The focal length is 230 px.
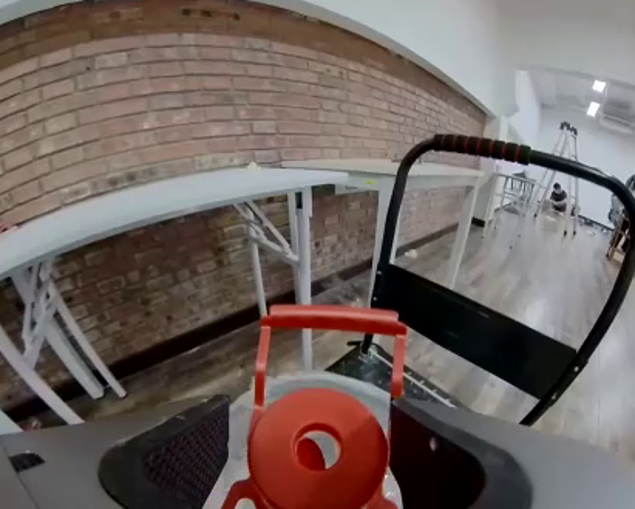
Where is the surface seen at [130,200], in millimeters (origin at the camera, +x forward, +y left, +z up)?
(374, 354, 116)

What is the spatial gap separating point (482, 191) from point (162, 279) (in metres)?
3.443

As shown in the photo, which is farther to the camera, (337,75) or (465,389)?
(337,75)

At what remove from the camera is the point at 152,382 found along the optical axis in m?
0.771

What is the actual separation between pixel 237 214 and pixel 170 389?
792 mm

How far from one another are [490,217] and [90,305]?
13.064 ft

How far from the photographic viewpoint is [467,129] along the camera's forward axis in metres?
2.127

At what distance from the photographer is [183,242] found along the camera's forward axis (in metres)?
0.843

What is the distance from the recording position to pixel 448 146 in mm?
441

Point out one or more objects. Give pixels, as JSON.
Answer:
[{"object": "red cap", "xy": [317, 450]}]

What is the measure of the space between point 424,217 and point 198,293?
1910 millimetres

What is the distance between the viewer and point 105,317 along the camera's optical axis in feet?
2.287

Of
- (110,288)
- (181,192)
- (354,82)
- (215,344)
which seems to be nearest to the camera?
(181,192)

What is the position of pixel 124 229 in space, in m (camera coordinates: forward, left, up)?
(0.261, 0.258, 0.042)

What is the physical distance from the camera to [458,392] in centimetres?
75.7

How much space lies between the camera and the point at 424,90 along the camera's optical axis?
4.931 feet

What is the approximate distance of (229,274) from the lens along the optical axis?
3.334ft

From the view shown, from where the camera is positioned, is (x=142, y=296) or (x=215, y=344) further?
(x=215, y=344)
